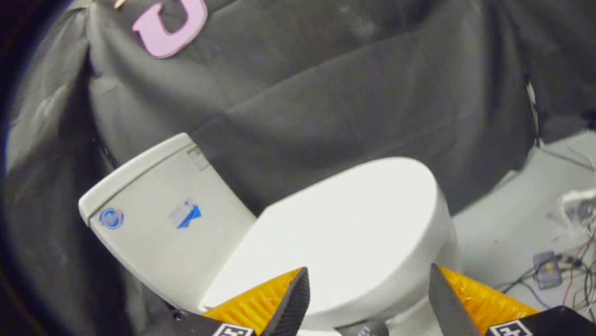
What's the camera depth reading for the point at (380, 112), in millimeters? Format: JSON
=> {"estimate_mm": 668}
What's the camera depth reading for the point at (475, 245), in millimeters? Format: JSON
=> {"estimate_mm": 527}
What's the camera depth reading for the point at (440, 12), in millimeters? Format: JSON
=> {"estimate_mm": 544}
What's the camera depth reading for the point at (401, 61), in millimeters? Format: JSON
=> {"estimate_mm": 615}
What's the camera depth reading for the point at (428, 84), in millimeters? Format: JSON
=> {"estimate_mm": 623}
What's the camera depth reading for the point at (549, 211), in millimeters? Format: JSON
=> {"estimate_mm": 414}
